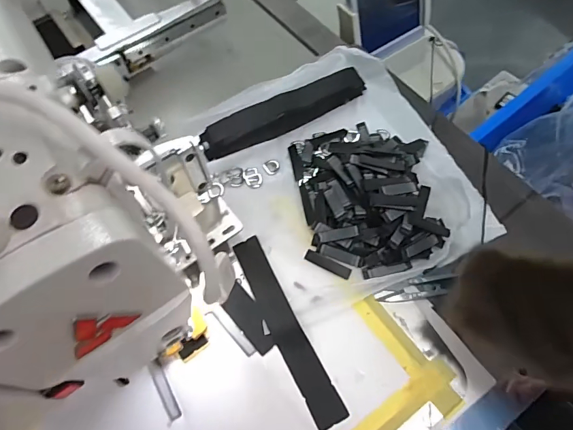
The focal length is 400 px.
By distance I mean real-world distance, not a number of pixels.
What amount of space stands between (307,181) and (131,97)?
0.972 feet

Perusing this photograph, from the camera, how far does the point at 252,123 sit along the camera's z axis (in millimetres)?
490

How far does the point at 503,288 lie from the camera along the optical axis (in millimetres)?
316

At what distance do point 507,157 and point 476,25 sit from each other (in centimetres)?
181.9

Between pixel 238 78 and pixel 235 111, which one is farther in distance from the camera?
pixel 238 78

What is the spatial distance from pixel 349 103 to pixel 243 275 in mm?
266

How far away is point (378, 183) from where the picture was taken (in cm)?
42.3

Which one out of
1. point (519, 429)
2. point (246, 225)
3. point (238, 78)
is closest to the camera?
point (246, 225)

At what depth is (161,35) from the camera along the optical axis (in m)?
0.534

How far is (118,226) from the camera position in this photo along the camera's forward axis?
0.586 ft

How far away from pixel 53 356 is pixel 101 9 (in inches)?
20.60

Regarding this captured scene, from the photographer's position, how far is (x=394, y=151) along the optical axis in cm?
45.7

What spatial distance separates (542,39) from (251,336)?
85.38 inches

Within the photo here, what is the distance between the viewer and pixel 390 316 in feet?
1.308

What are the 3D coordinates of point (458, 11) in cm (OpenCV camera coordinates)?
(87.1, -102.9, 205.6)

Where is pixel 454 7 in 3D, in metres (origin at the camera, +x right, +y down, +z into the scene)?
(0.855, -1.050, 2.058)

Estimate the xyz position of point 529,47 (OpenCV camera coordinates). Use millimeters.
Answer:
(1172, -809, 1957)

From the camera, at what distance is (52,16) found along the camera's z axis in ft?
1.969

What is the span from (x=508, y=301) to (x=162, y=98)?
1.718 feet

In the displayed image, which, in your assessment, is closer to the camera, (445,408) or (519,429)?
(445,408)

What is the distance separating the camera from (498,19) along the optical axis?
198.4 centimetres

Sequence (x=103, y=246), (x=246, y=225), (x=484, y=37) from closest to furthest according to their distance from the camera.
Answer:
(x=103, y=246)
(x=246, y=225)
(x=484, y=37)
